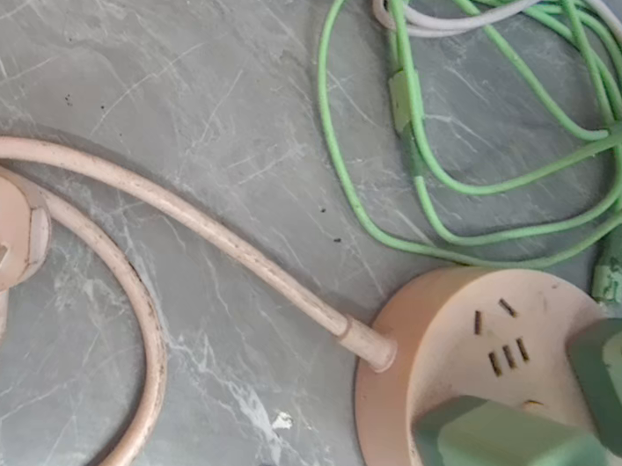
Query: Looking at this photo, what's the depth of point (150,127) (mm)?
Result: 215 mm
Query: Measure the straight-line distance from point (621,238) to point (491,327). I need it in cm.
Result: 9.7 cm
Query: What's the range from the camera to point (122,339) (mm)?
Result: 206 mm
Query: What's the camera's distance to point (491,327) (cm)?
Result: 24.9 cm
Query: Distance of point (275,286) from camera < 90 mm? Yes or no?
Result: no
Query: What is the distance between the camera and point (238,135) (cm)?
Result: 23.3 cm
